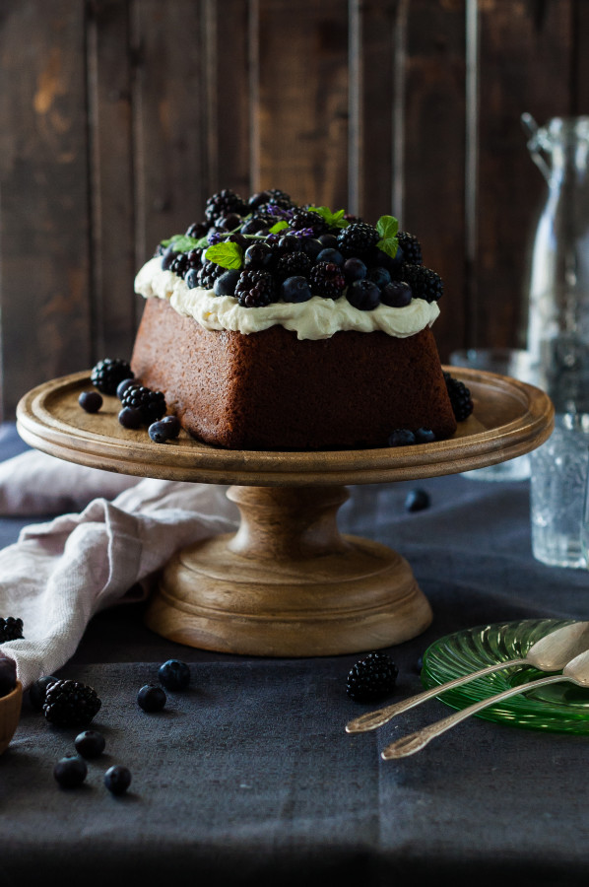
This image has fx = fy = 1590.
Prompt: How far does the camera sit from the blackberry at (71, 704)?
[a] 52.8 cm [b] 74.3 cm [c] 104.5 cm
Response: b

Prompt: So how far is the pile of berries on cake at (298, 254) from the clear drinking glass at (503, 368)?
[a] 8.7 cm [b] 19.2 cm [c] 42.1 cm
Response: c

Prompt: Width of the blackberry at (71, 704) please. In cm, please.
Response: 2.1 cm

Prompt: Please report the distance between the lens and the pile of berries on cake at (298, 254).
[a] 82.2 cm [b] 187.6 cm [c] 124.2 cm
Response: a

